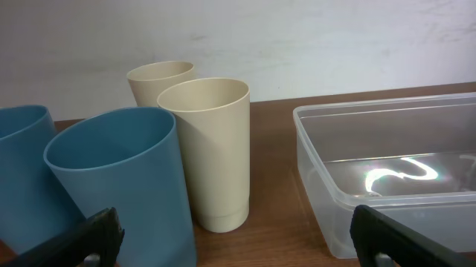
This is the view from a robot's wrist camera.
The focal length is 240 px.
### If the camera were level and pointing due south, would the blue cup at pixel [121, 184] be toward the west or east?
1: east
2: west
1: east

### Right or left: which direction should I push the blue cup to widen its gap from the photo's centre line?
1: left
2: right
1: left

